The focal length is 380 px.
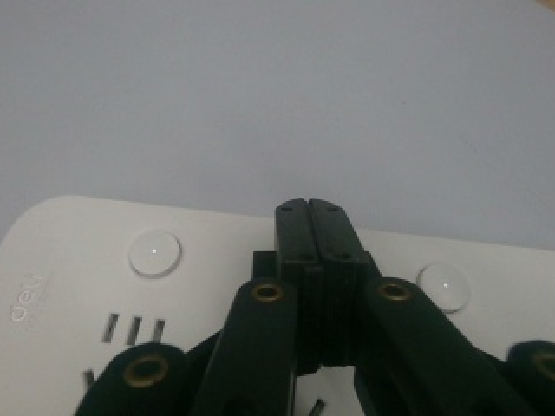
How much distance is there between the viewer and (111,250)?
0.110 meters

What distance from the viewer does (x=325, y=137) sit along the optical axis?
7.06 inches

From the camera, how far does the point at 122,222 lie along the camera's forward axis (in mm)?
115

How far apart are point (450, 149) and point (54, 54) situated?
0.208 metres

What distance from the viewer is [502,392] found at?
0.154 feet

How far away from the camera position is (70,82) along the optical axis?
187 mm

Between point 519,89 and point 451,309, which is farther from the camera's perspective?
point 519,89

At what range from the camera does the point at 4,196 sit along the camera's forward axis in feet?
0.498

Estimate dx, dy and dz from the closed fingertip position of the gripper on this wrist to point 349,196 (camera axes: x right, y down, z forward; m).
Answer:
(0.026, -0.011, 0.051)

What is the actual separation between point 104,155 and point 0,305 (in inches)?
3.26

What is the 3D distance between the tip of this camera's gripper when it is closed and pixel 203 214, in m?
0.029

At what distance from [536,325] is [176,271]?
0.103 meters

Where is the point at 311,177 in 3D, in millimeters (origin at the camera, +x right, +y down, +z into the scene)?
(15, -13, 167)

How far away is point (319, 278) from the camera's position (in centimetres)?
7.0

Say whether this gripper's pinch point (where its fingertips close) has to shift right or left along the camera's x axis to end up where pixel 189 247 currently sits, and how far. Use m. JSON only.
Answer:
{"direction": "left", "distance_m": 0.031}

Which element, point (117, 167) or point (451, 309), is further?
point (117, 167)

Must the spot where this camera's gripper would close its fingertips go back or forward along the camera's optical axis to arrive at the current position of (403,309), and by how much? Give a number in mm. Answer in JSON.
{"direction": "back", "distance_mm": 50}

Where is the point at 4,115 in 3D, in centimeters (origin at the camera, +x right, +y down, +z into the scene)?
(-13.0, -4.4, 17.3)

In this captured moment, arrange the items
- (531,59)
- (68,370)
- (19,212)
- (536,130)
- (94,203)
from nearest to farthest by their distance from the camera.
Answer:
(68,370), (94,203), (19,212), (536,130), (531,59)

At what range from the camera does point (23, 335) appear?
97mm

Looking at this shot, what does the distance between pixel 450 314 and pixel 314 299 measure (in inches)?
2.26

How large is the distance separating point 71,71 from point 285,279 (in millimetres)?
181

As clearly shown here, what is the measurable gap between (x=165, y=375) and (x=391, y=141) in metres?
0.156

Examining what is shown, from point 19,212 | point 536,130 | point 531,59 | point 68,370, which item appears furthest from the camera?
point 531,59

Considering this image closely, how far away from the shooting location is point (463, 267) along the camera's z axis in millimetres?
115

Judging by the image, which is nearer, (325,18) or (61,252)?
(61,252)

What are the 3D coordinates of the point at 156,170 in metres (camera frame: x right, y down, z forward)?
(-0.053, -0.016, 0.163)
